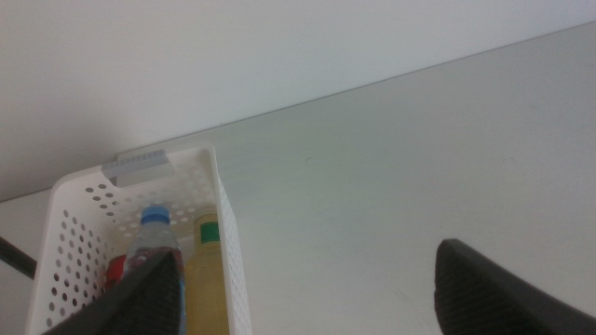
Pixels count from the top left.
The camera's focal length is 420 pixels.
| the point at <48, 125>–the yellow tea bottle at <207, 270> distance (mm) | 342 |
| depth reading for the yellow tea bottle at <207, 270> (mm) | 476 |
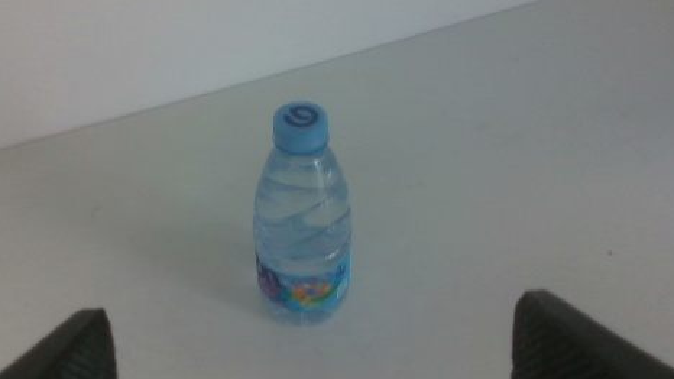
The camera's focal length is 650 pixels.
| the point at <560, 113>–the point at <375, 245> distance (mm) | 256 |
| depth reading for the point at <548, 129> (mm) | 639 |
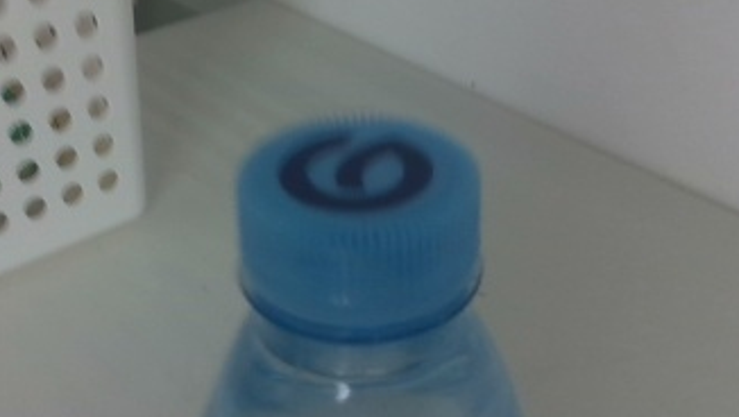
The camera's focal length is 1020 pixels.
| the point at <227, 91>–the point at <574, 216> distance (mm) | 206 |
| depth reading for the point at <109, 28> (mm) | 377 |
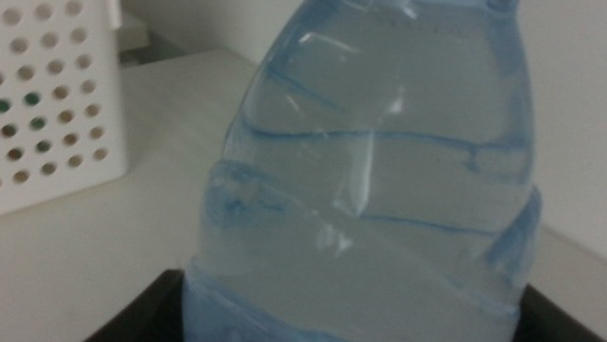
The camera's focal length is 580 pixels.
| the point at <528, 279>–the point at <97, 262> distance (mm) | 242 |
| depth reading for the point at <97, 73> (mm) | 348 |
